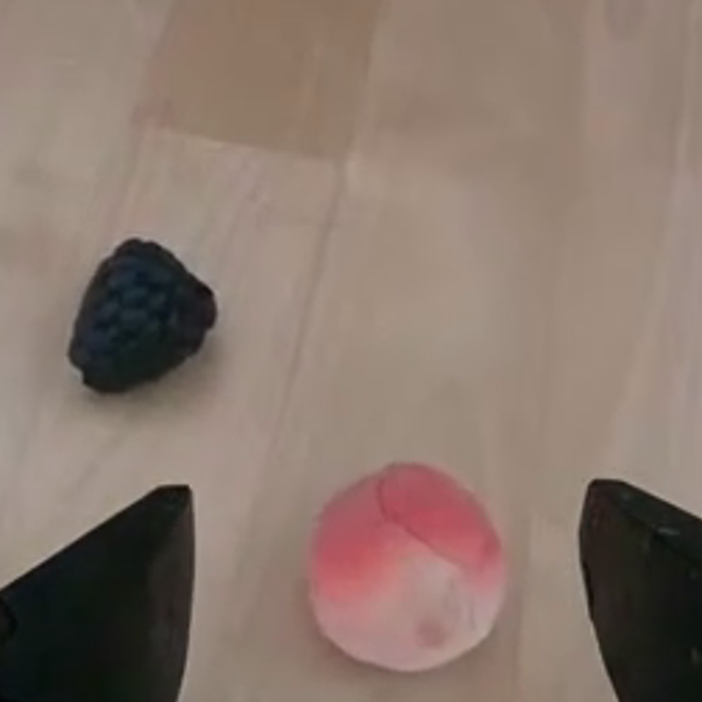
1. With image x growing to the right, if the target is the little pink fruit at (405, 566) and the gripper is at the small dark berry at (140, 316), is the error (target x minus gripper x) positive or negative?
positive
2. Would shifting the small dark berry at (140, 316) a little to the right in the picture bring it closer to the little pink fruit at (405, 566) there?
yes
